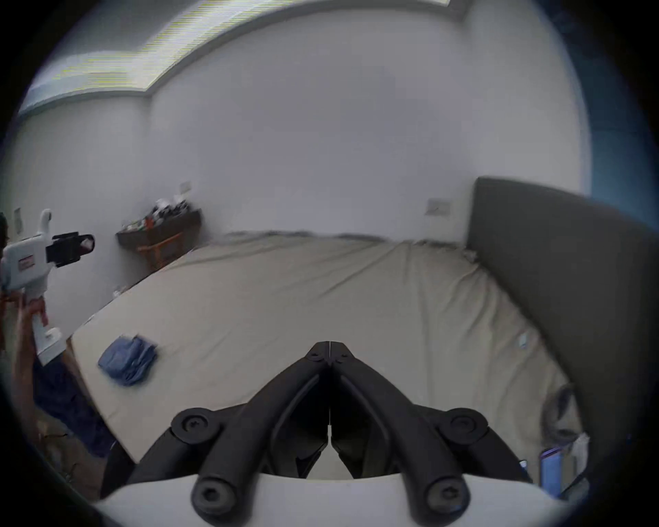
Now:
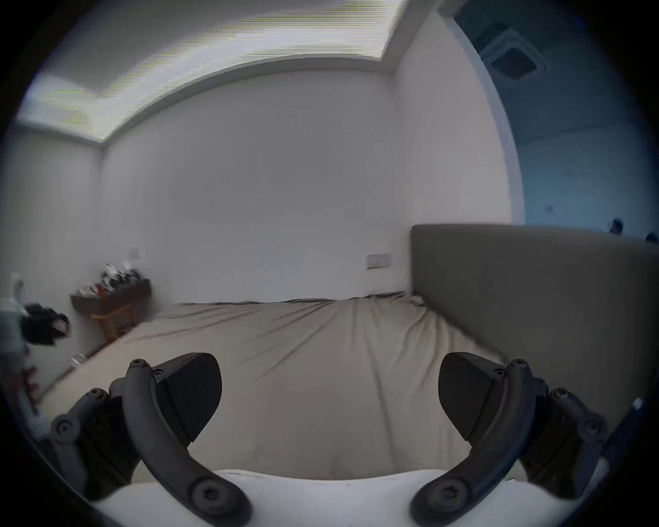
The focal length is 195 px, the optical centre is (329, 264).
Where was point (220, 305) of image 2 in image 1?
[270, 235]
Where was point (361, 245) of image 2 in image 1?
[421, 188]
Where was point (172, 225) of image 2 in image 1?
[225, 158]
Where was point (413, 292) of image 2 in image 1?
[467, 246]
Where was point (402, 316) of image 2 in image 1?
[454, 267]
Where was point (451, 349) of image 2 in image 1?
[497, 310]
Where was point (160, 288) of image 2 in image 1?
[211, 217]
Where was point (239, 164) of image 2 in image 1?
[297, 97]
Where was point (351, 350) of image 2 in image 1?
[402, 288]
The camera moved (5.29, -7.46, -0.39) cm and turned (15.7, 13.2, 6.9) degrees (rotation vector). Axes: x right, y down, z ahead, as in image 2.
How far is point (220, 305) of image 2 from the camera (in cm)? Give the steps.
In image 1: (270, 235)
Lens distortion: too large to triangulate
Depth: about 131.5 cm
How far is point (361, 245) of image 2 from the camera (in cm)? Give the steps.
In image 1: (421, 188)
Lens distortion: too large to triangulate
Depth: about 133.6 cm
